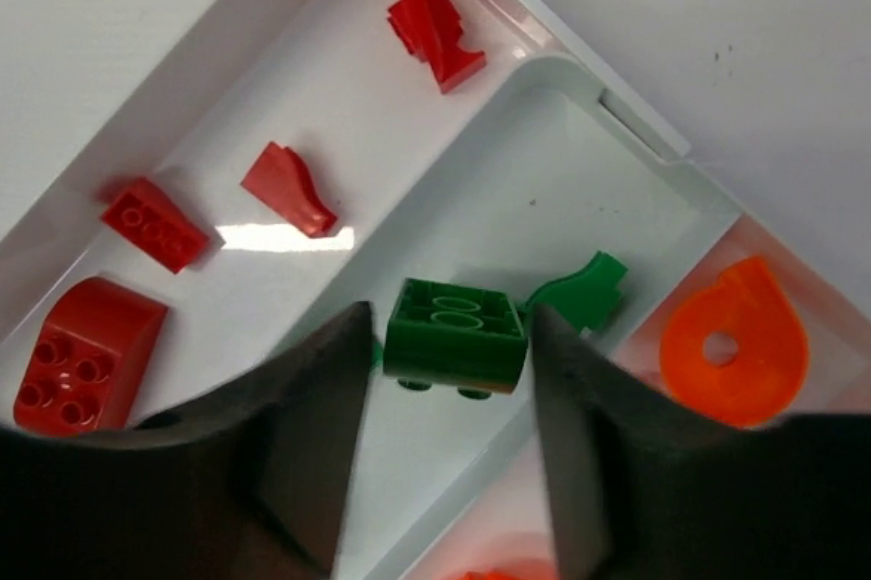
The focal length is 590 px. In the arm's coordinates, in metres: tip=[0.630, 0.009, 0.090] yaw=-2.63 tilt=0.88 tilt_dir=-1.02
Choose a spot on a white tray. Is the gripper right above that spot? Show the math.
White tray: at (493, 184)
Where the gripper would land: (449, 317)
Offset right in the image ≈ 0.010 m
Offset up in the image ≈ 0.040 m
Image right, in the arm's axes = (cos(yaw), sin(yaw)) = (cos(-2.63), sin(-2.63)) = (-0.872, -0.490)
Image up, in the arm's axes = (-sin(yaw), cos(yaw)) = (0.490, -0.872)
Move = offset right × image right + offset up × image up = 0.010 × (-0.872, -0.490) + 0.040 × (0.490, -0.872) = (0.011, -0.040) m
Goal = tip + move = (0.630, 0.009) + (0.011, -0.040) = (0.641, -0.031) m
Distance to move = √(0.011² + (-0.040)²) = 0.041 m
Lined up (within 0.02 m)? 0.041 ≥ 0.02, so no
